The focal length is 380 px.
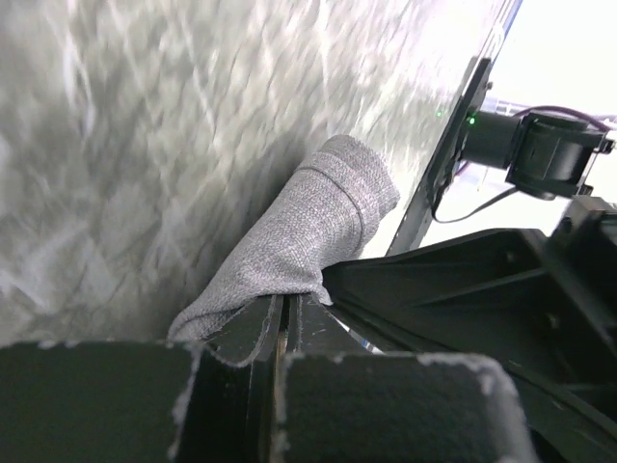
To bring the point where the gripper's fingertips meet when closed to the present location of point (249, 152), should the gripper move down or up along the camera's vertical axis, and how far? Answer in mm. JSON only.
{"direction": "up", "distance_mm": 49}

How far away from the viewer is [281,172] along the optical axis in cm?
17.0

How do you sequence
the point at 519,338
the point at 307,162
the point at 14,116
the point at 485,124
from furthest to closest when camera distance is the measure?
the point at 485,124, the point at 307,162, the point at 519,338, the point at 14,116

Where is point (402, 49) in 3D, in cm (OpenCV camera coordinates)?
(6.2, -11.9, 24.3)

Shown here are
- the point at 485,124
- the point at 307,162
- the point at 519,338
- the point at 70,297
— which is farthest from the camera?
the point at 485,124

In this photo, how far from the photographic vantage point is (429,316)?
0.427 ft

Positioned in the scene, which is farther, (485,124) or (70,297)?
(485,124)

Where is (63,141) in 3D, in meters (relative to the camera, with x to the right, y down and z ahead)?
(-0.057, -0.022, 0.087)

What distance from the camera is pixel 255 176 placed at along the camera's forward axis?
15.5 centimetres

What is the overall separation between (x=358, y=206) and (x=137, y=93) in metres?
0.081

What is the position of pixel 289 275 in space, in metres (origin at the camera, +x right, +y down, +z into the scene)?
(-0.006, 0.014, 0.126)

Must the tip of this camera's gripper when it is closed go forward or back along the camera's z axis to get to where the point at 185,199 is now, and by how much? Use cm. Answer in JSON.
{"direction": "back", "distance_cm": 2.3}

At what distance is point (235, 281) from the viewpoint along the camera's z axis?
12.1 cm

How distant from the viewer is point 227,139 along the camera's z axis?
13.4 cm

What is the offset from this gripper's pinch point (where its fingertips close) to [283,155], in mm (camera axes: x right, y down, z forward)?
(-4, -52, 19)

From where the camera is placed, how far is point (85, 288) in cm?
10.5

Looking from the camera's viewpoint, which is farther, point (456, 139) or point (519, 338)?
point (456, 139)

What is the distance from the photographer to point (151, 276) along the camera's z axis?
0.125 metres

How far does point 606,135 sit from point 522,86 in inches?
15.63

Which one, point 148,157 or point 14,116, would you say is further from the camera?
point 148,157

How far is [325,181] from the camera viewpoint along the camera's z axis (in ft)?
0.467

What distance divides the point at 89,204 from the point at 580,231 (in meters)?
0.154

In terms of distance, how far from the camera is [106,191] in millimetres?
101

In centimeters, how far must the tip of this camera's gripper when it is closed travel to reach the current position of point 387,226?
21.8

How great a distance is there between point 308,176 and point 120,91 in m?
0.071

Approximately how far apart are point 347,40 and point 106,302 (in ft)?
0.510
